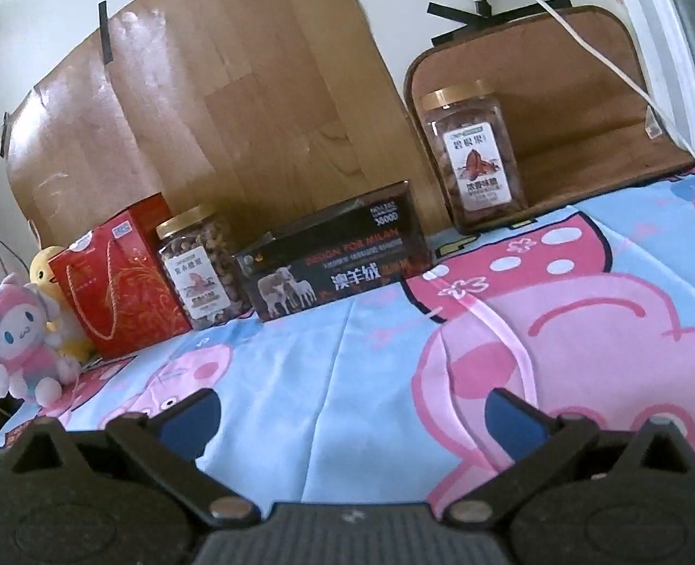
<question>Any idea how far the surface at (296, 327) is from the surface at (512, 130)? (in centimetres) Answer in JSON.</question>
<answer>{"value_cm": 38.9}</answer>
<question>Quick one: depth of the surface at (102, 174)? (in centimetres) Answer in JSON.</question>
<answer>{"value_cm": 60.0}</answer>
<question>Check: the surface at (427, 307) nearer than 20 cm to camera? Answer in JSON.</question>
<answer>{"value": false}</answer>
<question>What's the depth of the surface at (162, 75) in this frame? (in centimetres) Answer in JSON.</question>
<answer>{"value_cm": 53.0}</answer>
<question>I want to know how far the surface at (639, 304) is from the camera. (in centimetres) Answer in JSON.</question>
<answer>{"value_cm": 19.1}</answer>
